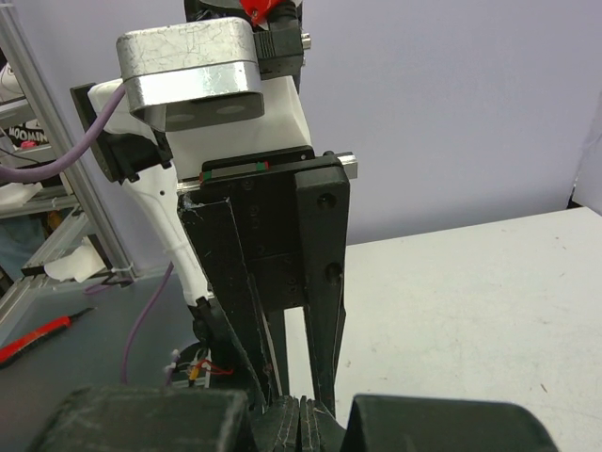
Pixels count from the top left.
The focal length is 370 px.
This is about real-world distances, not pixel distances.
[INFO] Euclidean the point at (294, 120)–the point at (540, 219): 805 millimetres
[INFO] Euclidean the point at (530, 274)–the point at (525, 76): 363 millimetres
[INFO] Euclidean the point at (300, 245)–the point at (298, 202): 21 millimetres
